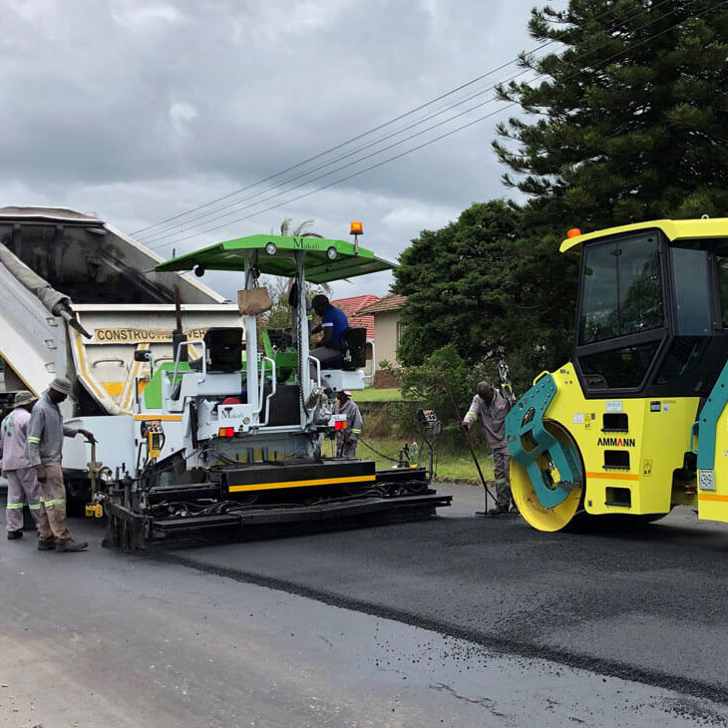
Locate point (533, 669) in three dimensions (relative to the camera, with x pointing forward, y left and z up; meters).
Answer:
(4.85, -0.84, -1.51)

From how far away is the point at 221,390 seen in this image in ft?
30.5

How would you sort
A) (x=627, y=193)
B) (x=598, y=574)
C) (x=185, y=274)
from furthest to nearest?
(x=627, y=193) → (x=185, y=274) → (x=598, y=574)

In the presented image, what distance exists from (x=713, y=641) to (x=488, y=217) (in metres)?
15.7

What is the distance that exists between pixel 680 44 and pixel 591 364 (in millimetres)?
8464

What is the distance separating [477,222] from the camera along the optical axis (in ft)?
65.8

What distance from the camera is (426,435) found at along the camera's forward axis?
1104 centimetres

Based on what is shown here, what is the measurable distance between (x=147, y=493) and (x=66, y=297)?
3467mm

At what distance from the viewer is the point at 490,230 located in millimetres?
19842

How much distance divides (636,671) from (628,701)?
14.1 inches

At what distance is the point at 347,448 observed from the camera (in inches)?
480

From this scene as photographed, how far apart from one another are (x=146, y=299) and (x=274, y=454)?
3.79 m

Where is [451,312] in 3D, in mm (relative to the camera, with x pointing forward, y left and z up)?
(19766, -1757, 1034)

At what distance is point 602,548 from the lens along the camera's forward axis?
25.4ft

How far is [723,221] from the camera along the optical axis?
7.43m

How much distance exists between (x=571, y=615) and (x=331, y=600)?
160cm

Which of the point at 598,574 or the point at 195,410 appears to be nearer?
the point at 598,574

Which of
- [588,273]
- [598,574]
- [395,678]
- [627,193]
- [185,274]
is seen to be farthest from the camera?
[627,193]

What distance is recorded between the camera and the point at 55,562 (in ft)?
27.6

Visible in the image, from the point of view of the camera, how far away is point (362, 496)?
951 centimetres

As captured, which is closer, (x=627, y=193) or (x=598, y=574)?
(x=598, y=574)

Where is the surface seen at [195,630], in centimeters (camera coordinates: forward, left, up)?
(588, 100, -159)

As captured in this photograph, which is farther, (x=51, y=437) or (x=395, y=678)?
(x=51, y=437)
